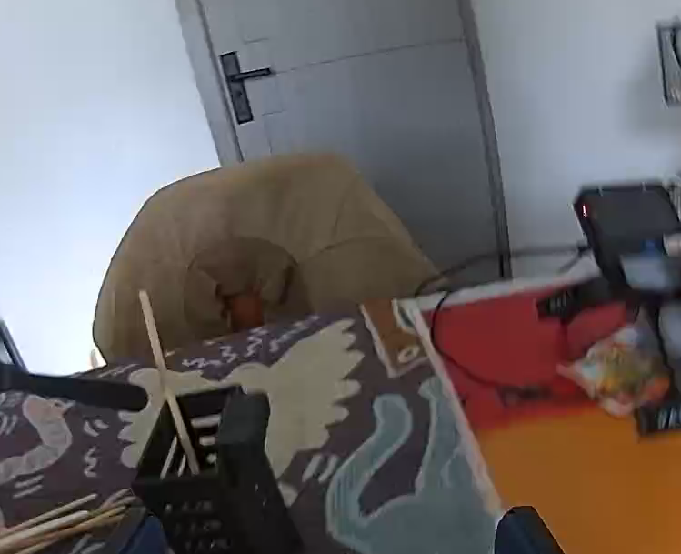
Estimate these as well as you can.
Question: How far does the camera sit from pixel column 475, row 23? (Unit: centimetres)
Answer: The depth is 160.0 centimetres.

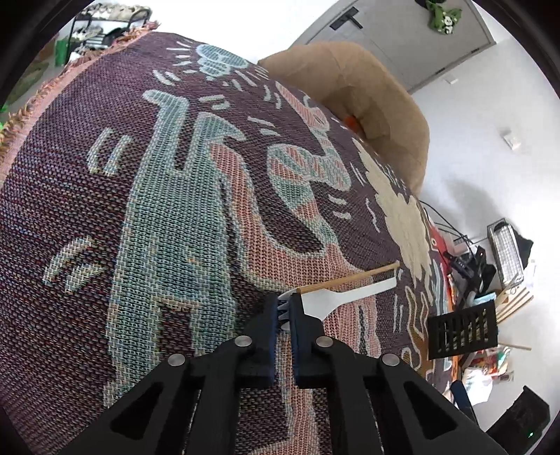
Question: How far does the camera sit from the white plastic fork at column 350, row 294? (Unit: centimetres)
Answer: The depth is 16.4 centimetres.

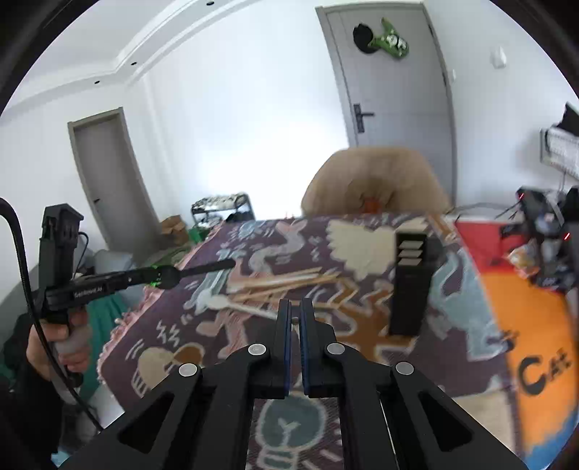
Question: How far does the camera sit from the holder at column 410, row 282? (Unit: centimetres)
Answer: The depth is 20.9 centimetres.

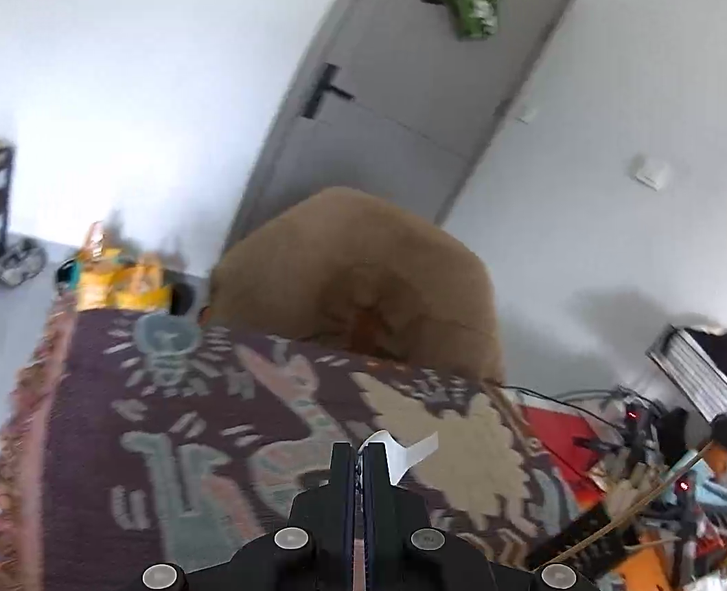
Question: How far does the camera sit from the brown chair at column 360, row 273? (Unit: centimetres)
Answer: The depth is 77.0 centimetres.

